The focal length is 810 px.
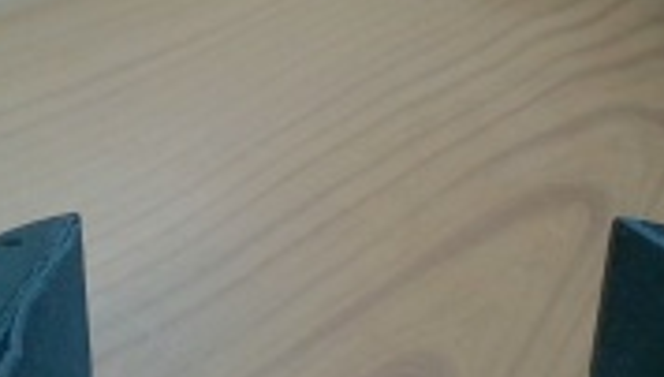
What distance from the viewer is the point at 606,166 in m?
0.271

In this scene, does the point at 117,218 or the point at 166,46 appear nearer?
the point at 117,218

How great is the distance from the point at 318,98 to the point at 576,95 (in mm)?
108

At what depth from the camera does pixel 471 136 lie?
0.809 ft

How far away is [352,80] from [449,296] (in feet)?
0.228

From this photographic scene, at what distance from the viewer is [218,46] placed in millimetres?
216

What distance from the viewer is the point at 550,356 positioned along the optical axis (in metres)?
0.208

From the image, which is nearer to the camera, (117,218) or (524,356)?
(117,218)

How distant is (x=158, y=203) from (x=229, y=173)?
0.071 feet

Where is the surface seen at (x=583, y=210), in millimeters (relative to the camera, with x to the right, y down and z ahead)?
(75, 7, 251)

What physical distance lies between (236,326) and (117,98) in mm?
62

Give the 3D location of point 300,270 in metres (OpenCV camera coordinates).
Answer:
(-0.008, 0.019, 0.185)

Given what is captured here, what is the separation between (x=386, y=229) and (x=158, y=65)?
7.0 centimetres

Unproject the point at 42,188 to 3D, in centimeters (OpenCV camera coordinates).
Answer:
(-6.0, 0.0, 16.5)

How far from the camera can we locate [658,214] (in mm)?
270

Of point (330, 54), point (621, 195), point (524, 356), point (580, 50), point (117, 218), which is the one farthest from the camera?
point (580, 50)

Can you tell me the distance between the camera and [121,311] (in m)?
0.157

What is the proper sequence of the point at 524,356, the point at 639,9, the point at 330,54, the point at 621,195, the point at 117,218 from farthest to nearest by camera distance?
the point at 639,9
the point at 621,195
the point at 330,54
the point at 524,356
the point at 117,218

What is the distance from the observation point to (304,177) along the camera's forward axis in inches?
8.00

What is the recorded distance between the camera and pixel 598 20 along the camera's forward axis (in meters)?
0.328

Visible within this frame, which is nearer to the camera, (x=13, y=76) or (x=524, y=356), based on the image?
(x=13, y=76)

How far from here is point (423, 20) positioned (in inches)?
10.65

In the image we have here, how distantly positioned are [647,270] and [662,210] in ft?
0.618
